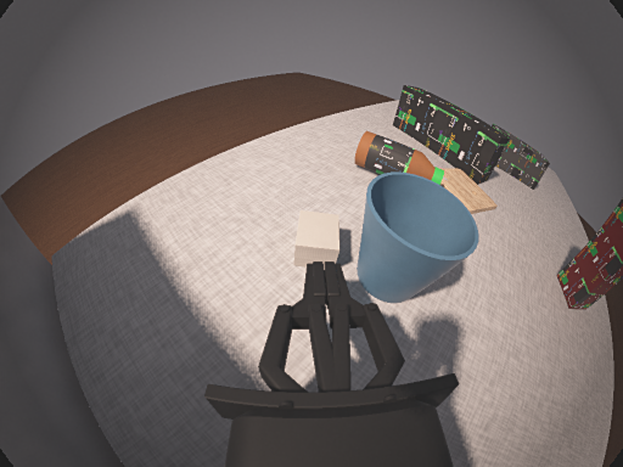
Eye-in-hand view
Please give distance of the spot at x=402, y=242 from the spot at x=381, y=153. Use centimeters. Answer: 19cm.
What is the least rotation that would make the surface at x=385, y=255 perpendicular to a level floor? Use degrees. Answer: 10°.
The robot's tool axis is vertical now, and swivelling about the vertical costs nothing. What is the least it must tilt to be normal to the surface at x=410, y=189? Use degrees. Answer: 80°.
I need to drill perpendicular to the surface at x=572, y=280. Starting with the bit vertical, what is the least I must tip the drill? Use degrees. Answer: 90°.
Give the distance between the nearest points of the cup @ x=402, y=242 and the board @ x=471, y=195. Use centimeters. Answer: 14cm.
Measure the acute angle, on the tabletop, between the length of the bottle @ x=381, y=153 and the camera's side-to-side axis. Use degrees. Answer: 29°.
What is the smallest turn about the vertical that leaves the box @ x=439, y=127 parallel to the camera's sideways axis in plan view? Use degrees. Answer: 61°.
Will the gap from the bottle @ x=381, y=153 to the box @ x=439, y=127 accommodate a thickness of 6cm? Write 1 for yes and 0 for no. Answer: 1
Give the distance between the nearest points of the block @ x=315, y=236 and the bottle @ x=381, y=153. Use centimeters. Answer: 12cm.
